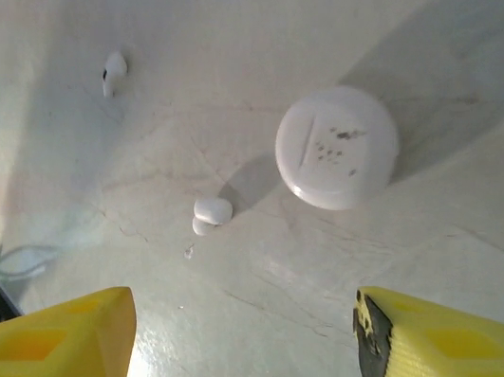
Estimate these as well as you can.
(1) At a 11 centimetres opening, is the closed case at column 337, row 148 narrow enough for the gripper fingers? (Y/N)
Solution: Y.
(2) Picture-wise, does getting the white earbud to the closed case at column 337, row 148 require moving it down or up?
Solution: Up.
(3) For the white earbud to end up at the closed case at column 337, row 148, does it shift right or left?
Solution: Right.
